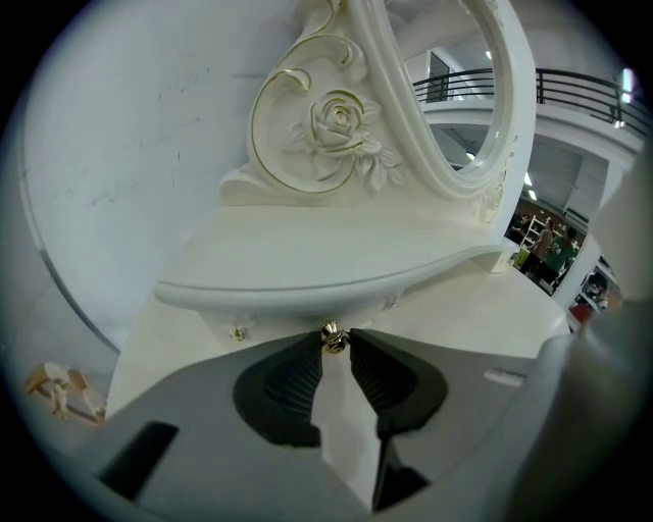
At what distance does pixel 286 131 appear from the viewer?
0.128 metres

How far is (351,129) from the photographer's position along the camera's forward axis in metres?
0.131

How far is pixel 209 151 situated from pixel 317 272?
0.201 meters

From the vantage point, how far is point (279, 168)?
14.9 cm

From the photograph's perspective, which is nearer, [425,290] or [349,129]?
[349,129]

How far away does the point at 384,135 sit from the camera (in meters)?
0.161

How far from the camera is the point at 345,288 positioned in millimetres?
75

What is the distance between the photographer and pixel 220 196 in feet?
0.488

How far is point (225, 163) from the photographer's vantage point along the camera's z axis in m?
0.137

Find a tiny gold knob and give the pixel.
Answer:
(333,336)

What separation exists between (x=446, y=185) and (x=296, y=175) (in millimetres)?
253

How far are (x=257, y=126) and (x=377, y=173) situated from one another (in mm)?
154

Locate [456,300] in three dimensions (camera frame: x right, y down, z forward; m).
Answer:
(0.217, 0.069, 0.216)

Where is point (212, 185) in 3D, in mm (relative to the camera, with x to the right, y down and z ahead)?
(-140, -90, 148)

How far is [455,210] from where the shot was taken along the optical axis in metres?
0.281

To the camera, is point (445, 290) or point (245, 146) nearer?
point (245, 146)

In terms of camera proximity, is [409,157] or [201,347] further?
[409,157]

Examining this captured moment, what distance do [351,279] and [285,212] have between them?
11.5 centimetres
